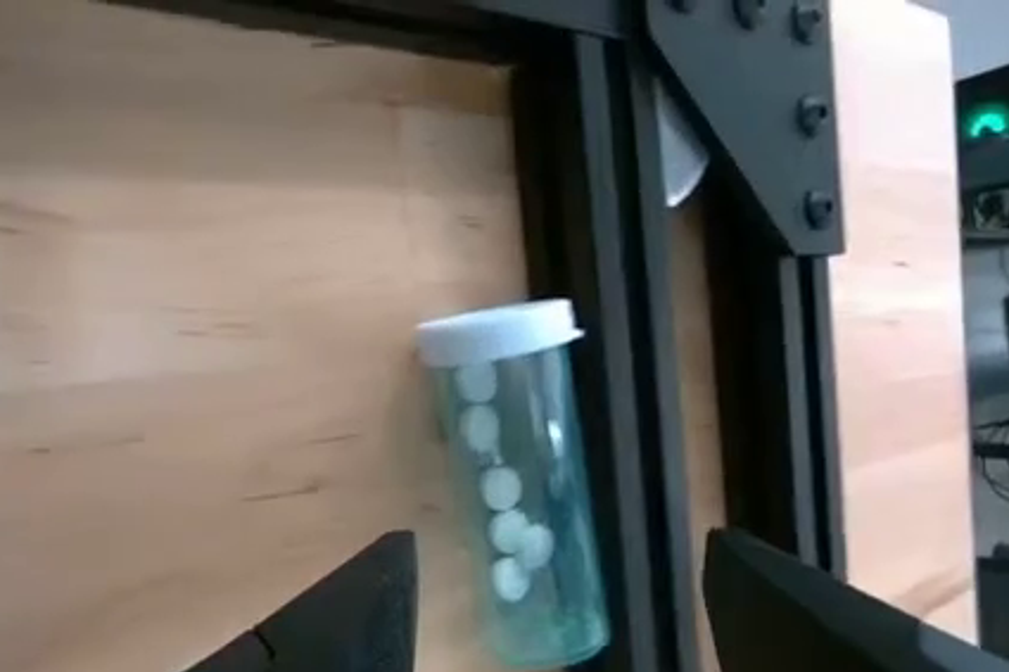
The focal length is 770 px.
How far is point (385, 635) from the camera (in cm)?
8.3
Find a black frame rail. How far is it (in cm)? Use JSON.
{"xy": [618, 428], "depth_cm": 14.2}
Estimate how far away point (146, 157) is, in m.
0.112
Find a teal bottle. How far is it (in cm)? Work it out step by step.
Location: (523, 485)
Edges: (491, 306), (570, 666)
Apparent span = sqrt((570 - 491)**2 + (666 - 306)**2) = 369 px
True span ~ 6.4 cm
Distance = focal length * true span / apparent span = 770 * 6.4 / 369 = 13.4 cm
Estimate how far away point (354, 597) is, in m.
0.082
